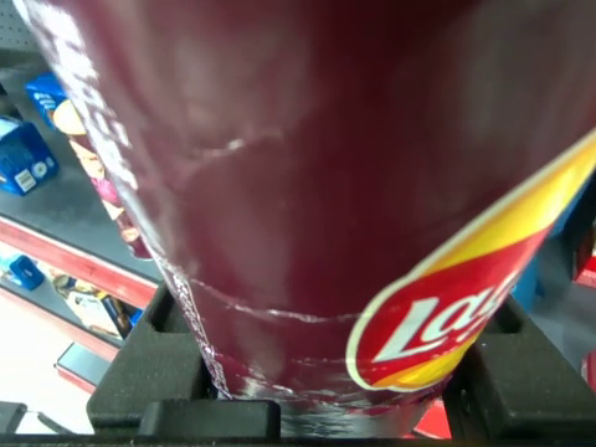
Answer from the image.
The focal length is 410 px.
Tell me how far into the scene the spot at (211, 255) sits, measured from the camera. In centimeters, please. Just the number.
Answer:
4.9
Which is further into the scene, the spot at (13, 288) or the spot at (236, 217)?
Answer:
spot at (13, 288)
distance from camera to the spot at (277, 143)? In centimeters, please. Just the number.
Answer:
3.6
For the spot at (35, 114) and the spot at (219, 144), whose distance to the camera is larger?
Answer:
spot at (35, 114)
Give me the range from the camera to the spot at (76, 188). In centimeters, please. Just the number.
Answer:
62.0
dist the spot at (236, 217) to the spot at (211, 255)? In centimeters, please. Just the number.
Answer:
0.8
How far are the spot at (76, 188) and the spot at (13, 288) from each other? In centimeters, please. Just the number.
Answer:
57.3
